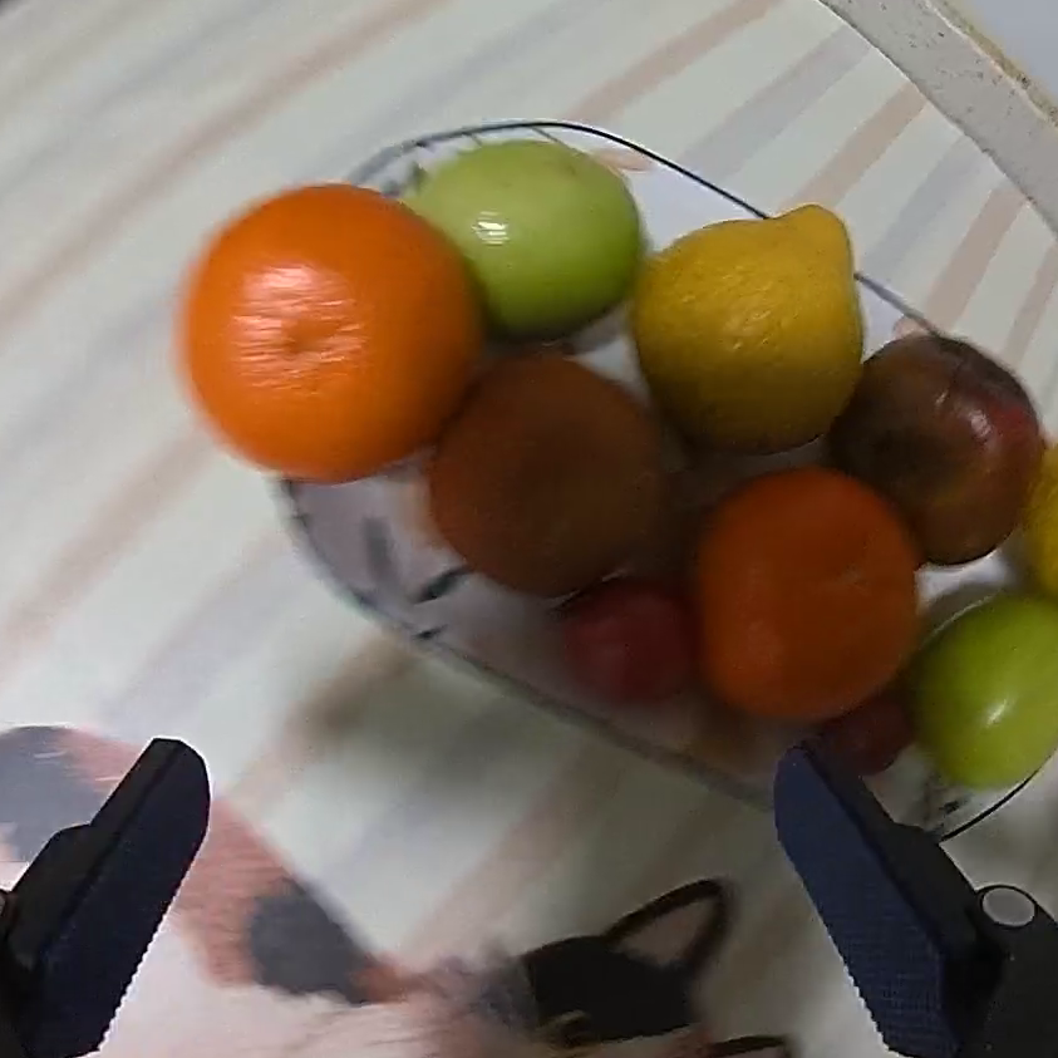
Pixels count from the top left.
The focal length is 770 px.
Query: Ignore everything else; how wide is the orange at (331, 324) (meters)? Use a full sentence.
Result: From the image, the width of the orange at (331, 324) is estimated at 0.059 m.
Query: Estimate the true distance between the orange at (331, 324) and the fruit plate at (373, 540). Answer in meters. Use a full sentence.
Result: The segment joining the orange at (331, 324) and the fruit plate at (373, 540) has a length of 0.065 m.
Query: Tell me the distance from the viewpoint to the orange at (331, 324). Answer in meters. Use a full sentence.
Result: Looking through the camera, the orange at (331, 324) is about 0.138 m away.
